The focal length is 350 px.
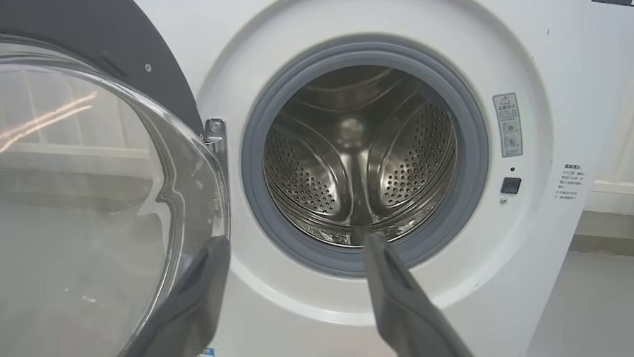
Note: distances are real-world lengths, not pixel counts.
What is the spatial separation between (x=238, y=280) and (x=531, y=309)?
16.98 inches

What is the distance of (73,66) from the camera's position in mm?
234

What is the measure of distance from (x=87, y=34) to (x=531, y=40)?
1.421 feet

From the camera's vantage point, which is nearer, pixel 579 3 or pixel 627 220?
pixel 579 3

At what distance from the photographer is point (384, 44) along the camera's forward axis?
41.3 centimetres

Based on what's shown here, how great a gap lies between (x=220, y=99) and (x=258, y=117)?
54mm

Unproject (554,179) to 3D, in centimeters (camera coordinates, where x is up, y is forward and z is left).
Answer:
(-0.1, 44.5, -29.5)

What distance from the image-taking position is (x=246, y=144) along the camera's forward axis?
0.46 metres

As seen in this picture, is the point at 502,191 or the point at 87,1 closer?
the point at 87,1

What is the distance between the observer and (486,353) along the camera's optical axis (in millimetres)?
541

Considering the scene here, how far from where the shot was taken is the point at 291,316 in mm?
538

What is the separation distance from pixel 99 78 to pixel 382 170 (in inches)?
25.30

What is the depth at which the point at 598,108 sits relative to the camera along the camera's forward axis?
414mm

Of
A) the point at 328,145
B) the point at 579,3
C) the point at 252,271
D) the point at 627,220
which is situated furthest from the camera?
the point at 627,220

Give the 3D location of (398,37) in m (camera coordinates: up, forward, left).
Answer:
(0.164, 0.412, -0.094)

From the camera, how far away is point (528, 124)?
440 millimetres

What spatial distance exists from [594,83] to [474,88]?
0.423 feet

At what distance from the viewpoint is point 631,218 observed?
144.1 centimetres

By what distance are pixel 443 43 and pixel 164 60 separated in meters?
0.31

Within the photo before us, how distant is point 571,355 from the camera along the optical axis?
0.80m

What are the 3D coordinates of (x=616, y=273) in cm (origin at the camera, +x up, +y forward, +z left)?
(-30.9, 114.8, -97.7)

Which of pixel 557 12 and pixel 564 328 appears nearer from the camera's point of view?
pixel 557 12

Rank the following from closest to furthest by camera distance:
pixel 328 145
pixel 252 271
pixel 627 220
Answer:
pixel 252 271, pixel 328 145, pixel 627 220
